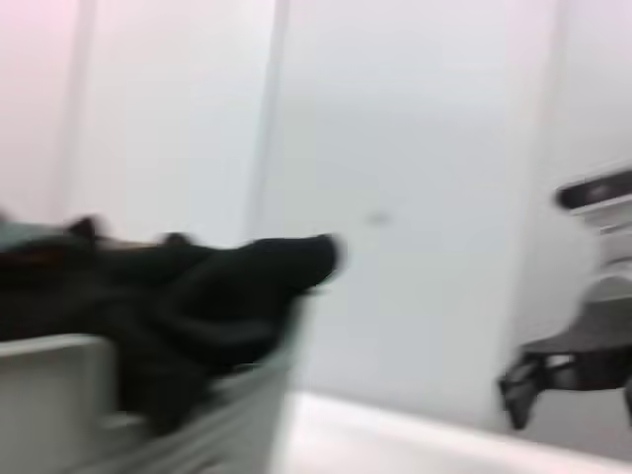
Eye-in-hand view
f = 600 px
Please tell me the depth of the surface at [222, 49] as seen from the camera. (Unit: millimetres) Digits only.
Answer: 937
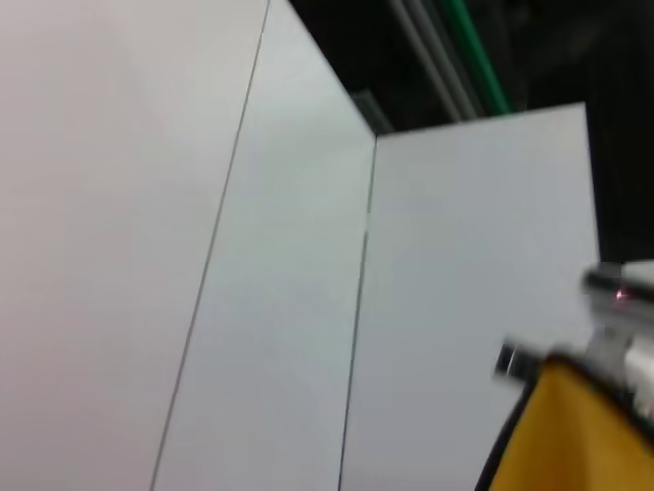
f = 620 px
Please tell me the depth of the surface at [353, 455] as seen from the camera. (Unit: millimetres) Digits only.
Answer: 945
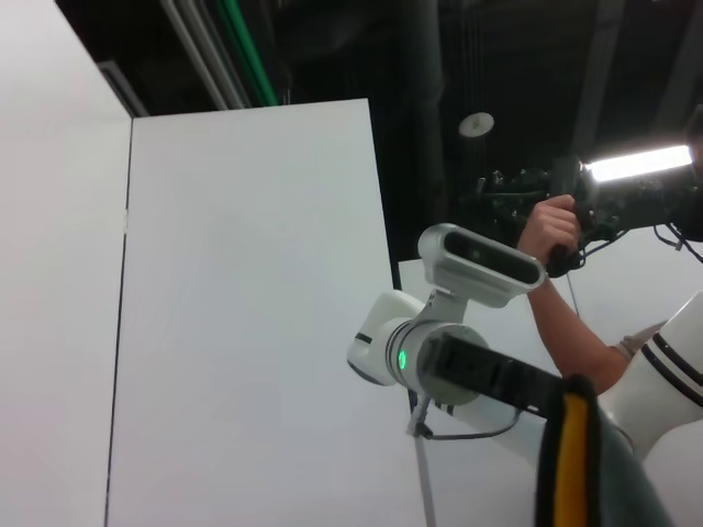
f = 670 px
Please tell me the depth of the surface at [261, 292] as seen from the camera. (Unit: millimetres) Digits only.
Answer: 934
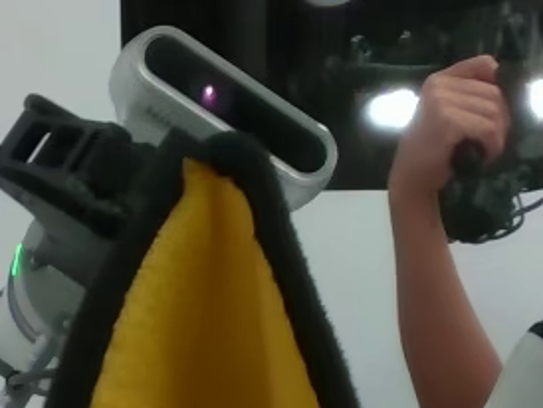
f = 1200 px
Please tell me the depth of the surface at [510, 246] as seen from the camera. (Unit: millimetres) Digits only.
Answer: 1566
